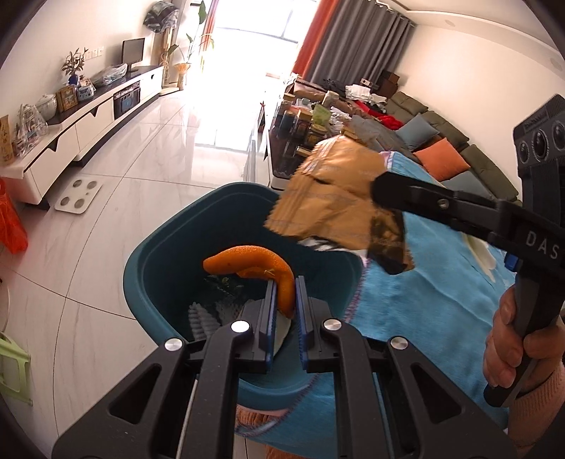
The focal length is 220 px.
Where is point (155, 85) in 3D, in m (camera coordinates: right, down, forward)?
(-1.425, -1.550, 1.691)

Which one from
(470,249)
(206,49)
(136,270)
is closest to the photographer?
(136,270)

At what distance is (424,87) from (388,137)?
143.2 centimetres

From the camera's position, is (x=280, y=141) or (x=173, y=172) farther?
(x=173, y=172)

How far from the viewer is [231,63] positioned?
2.800m

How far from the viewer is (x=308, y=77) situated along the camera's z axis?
2.722 metres

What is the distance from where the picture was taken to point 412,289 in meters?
0.146

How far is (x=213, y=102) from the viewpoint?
211.1 centimetres

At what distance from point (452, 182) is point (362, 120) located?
1021mm

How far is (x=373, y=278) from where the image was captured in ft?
0.493

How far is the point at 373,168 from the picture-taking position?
0.348ft

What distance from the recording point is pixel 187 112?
178.9 centimetres

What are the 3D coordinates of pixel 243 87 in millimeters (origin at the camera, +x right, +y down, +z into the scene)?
(-647, -2150, 2817)

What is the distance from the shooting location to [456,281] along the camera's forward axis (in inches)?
6.99

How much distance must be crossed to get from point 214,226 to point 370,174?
174 millimetres

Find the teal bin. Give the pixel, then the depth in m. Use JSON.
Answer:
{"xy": [152, 254], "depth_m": 0.160}

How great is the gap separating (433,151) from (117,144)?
2622 mm

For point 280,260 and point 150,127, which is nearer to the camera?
point 280,260
